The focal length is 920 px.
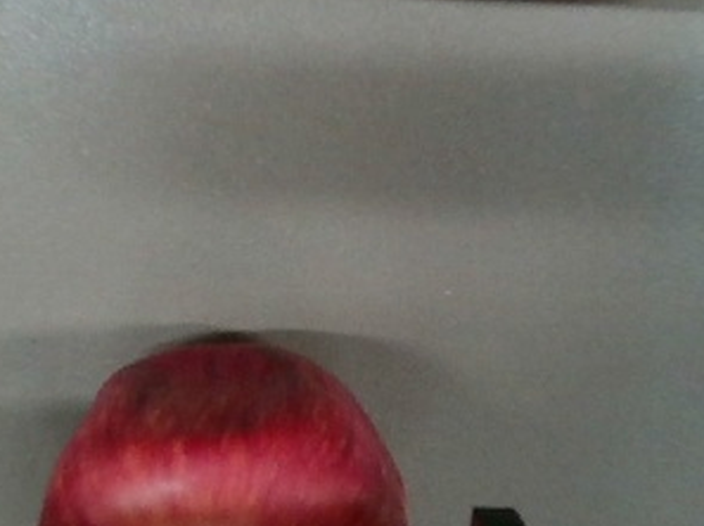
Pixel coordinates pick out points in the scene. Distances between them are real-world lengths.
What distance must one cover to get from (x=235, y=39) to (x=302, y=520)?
96 mm

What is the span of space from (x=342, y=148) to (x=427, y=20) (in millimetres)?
31

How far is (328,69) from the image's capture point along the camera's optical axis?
18.8 cm

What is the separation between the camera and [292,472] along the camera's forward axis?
146mm

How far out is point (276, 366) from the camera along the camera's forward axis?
0.562ft

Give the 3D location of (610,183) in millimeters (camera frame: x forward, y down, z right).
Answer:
(199, -17, 54)

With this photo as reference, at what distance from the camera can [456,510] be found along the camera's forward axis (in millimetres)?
213

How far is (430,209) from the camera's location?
0.20m

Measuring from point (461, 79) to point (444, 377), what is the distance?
6.5 centimetres

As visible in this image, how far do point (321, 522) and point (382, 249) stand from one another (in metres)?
0.07

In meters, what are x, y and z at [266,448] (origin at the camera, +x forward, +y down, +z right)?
(0.147, 0.029, -0.014)

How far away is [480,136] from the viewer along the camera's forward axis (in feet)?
0.64

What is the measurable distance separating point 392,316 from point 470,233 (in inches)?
0.96

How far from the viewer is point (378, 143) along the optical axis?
7.58 inches

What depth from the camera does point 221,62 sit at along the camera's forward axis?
186 mm

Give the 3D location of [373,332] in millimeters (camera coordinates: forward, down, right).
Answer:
(202, 15, 4)

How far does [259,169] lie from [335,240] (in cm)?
2.2

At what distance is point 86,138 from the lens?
0.19 metres
